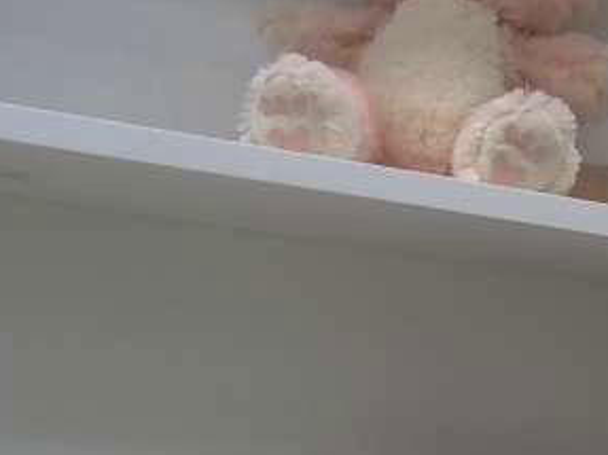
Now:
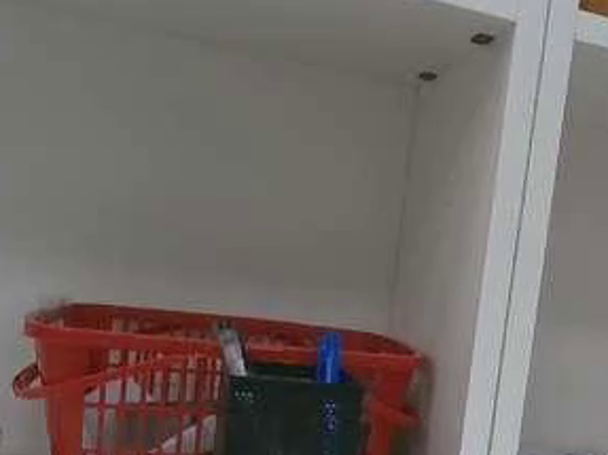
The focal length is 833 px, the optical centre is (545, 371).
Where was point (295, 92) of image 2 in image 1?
[559, 305]
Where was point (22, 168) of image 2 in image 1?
[321, 388]
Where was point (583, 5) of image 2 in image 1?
out of view
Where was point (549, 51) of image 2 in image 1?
out of view
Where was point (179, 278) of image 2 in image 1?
out of view
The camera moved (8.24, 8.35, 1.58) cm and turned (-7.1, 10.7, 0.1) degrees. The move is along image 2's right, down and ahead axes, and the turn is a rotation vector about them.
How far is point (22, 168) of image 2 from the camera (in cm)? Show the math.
Same point in image 1: (321, 388)
Lens distortion: too large to triangulate
Estimated depth ≈ 60.3 cm
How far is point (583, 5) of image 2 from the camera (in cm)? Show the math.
Same point in image 1: out of view, so can't triangulate
Estimated depth ≈ 53.1 cm
